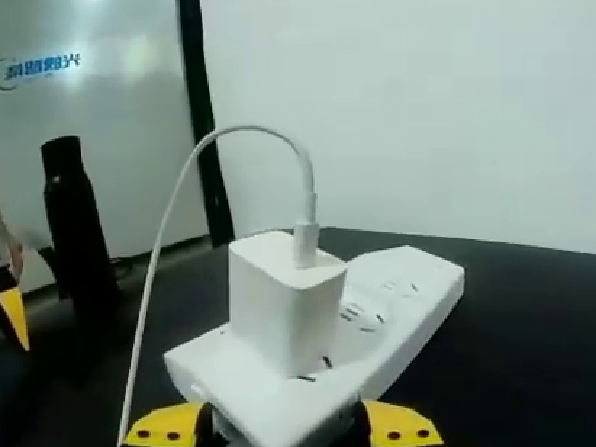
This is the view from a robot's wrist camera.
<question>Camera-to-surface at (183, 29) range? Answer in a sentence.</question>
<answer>It's roughly 73.7 centimeters from the lens.</answer>
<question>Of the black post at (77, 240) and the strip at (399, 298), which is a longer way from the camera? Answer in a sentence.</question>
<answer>The black post is deeper.</answer>
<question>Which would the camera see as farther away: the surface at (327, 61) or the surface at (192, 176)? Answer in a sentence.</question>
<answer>The surface at (192, 176) is further away.</answer>
